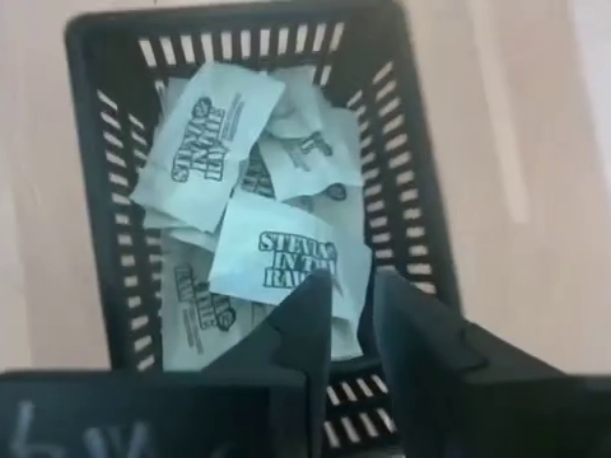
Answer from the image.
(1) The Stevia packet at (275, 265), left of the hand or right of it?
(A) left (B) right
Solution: A
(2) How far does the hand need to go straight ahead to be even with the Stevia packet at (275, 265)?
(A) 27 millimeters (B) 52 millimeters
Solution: A
